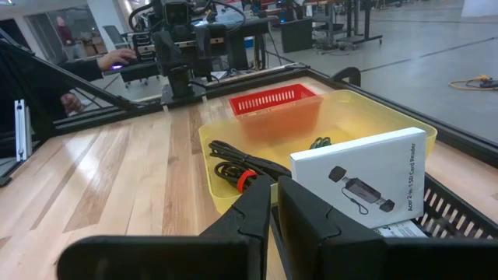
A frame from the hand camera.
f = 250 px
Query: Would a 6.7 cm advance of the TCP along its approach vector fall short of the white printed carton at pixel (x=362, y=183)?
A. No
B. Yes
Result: B
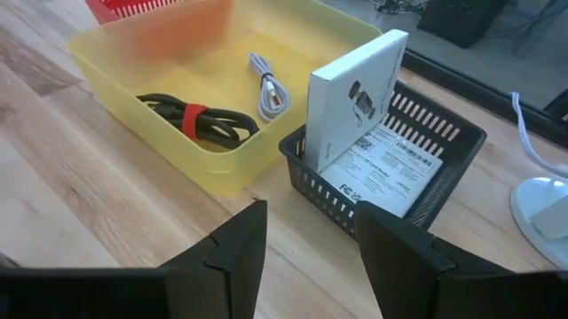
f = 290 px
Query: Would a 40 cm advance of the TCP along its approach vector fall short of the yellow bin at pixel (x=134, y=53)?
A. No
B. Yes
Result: A
